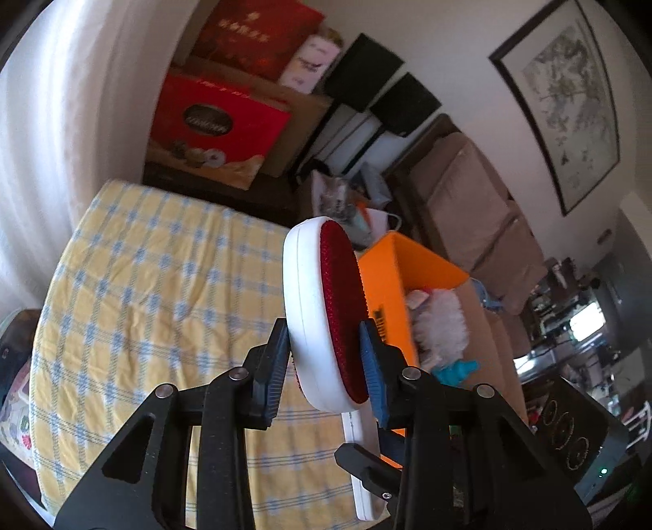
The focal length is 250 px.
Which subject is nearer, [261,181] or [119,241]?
[119,241]

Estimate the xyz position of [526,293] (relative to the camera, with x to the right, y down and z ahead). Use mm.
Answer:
(1664, 252, 1560)

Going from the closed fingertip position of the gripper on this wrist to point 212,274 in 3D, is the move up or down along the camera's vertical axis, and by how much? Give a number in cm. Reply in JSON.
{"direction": "up", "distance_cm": 2.2}

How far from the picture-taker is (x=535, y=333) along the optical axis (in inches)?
63.31

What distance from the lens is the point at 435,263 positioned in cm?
39.2

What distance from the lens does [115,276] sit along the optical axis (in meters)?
0.181

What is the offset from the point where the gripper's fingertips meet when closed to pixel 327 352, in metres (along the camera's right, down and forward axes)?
(0.002, 0.003, -0.028)

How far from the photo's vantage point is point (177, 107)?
1.242 feet

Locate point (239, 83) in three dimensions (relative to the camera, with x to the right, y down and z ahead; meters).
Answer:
(-0.185, -0.395, 0.428)

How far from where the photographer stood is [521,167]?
109.2 cm

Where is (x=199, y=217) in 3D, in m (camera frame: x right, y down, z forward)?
(-0.151, -0.056, 0.275)

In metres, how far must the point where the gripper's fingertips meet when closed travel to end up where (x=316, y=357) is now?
0.028

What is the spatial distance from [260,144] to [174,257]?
378 mm

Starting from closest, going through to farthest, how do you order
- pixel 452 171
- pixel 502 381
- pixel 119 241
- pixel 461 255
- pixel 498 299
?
pixel 119 241, pixel 502 381, pixel 452 171, pixel 461 255, pixel 498 299

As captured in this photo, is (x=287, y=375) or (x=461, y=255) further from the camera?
(x=461, y=255)

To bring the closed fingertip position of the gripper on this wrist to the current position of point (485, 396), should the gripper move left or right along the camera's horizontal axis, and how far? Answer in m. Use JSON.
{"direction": "right", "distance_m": 0.052}

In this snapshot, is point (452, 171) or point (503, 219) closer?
point (452, 171)

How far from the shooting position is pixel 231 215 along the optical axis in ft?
1.005

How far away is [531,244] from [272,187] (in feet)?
5.666

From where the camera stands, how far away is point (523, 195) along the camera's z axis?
50.16 inches

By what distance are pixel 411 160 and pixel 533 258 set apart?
4.243ft

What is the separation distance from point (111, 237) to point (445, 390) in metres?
0.301

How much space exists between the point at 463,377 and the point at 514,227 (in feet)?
4.278

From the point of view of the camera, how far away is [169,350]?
0.182 m

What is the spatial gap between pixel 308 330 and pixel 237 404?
0.047 metres

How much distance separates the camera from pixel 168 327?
7.57 inches

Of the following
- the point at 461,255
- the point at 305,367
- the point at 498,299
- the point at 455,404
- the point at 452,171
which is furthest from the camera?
the point at 498,299
